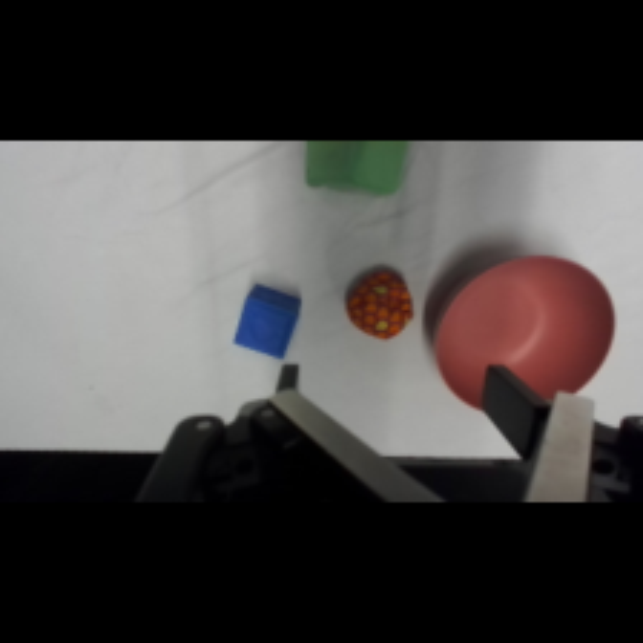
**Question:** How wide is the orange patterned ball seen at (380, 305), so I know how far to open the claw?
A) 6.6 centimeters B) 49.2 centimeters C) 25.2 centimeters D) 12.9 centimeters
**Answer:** A)

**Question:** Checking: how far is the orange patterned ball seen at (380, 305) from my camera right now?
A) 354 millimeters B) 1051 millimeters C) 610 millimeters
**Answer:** A)

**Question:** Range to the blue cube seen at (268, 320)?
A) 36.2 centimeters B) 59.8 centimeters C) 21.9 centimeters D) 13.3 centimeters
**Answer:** A)

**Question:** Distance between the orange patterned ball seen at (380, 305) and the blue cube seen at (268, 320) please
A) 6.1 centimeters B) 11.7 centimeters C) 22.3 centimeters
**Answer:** B)

